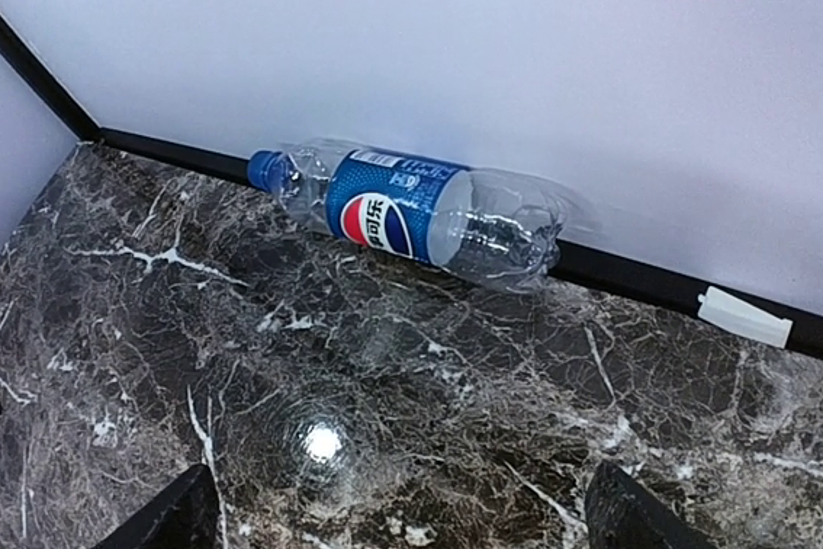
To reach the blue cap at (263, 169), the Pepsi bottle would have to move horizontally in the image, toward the left.
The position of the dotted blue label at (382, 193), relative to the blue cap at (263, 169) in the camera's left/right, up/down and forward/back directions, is 0.091 m right, 0.026 m down and 0.064 m back.
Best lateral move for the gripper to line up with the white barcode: left.
